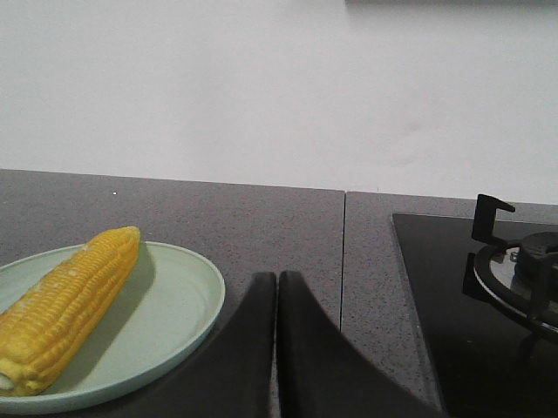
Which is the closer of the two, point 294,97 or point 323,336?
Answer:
Point 323,336
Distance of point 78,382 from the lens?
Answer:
0.248m
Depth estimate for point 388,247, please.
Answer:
0.460m
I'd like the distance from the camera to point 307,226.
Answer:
0.511m
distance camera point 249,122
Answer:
0.642m
